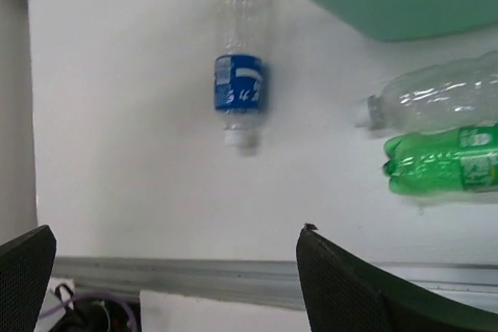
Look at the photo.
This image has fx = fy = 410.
Question: From the camera's view, to catch the translucent green bottle at [457, 158] before it topples sideways into the blue-label bottle at [240, 85], put the support on its right or left side?
Answer: left

Question: So that the arms' paths don't cross, which object should the left-hand arm in the image handle, the translucent green bottle at [457, 158] or the blue-label bottle at [240, 85]?
Answer: the blue-label bottle

